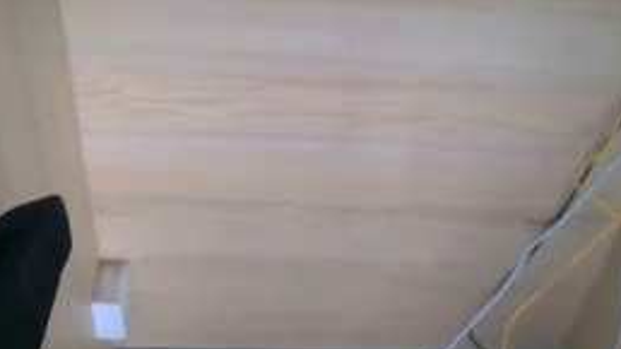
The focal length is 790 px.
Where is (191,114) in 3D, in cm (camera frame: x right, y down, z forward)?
(-14.7, -7.1, 101.4)

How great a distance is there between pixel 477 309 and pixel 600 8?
537 mm

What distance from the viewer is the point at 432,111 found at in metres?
1.036

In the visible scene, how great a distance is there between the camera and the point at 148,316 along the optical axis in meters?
1.260

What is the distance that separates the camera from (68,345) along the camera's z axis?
0.990 metres

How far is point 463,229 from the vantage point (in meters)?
1.173

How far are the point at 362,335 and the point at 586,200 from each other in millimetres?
427

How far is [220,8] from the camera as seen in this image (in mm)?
926

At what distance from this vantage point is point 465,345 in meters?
1.340

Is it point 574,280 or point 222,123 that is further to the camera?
point 574,280

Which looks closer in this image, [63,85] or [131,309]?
[63,85]

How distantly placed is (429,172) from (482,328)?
0.361 metres

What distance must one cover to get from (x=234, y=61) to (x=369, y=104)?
0.178m

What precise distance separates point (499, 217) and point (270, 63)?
41.9 cm

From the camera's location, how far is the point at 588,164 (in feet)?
3.623

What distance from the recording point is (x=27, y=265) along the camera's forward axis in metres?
0.102

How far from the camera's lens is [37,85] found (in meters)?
0.804

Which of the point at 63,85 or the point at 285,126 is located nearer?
the point at 63,85

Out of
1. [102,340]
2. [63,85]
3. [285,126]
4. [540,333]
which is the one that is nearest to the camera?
[63,85]

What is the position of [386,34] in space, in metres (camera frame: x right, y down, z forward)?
(0.090, -0.160, 0.959)

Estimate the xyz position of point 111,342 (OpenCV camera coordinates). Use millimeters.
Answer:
(-311, 268, 1245)

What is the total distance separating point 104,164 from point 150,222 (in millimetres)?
117

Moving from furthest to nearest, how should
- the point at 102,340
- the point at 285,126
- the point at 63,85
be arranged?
the point at 102,340
the point at 285,126
the point at 63,85
